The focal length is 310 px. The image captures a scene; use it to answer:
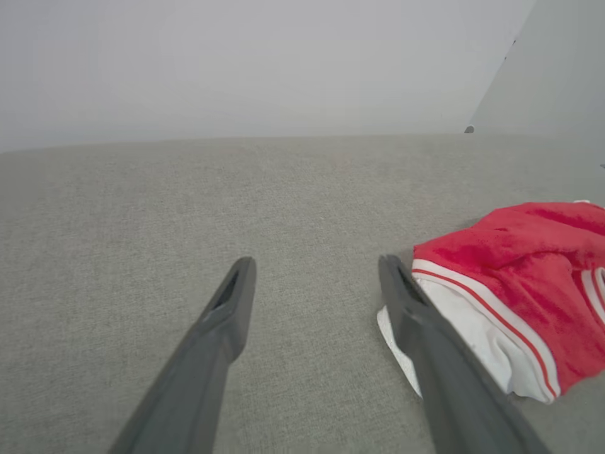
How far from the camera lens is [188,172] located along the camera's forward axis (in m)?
0.359

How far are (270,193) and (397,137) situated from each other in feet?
0.796

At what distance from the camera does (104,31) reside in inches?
15.96

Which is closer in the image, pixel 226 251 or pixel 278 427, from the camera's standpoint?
pixel 278 427

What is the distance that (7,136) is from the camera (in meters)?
0.461

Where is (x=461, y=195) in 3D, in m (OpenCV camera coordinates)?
(0.199, -0.039, 0.377)

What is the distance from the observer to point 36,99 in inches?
17.27

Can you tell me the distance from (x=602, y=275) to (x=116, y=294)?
42.7 centimetres

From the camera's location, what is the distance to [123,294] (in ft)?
0.806

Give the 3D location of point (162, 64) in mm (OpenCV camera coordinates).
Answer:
(-208, -241, 457)

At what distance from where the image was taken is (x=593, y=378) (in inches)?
9.90

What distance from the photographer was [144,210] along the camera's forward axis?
0.309 m

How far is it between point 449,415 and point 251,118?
0.571 meters

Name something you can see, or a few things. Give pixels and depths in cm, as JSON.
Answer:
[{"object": "garment", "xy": [534, 265], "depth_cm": 24.2}]

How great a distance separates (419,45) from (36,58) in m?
0.610

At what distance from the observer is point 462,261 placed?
260 mm

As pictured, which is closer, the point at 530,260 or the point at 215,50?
the point at 530,260

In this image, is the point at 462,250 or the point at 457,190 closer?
the point at 462,250
